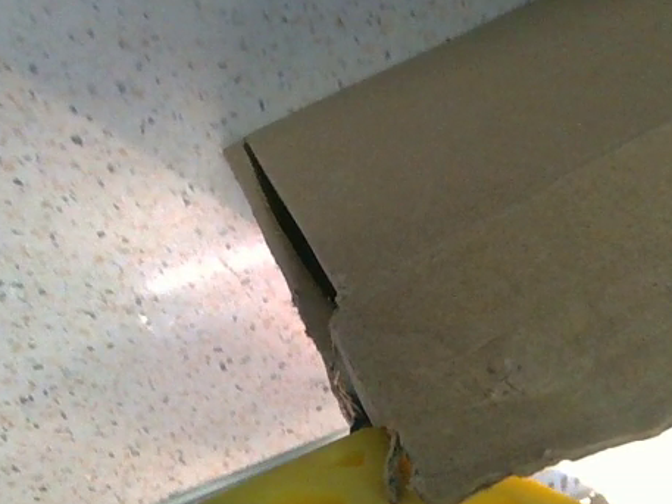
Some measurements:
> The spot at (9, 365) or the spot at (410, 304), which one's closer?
spot at (410, 304)
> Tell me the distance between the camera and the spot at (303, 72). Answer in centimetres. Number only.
24.3
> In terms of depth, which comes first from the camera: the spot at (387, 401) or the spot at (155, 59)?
spot at (387, 401)
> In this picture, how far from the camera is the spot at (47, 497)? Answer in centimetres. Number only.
29.3
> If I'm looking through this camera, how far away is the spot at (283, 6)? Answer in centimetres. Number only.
23.1
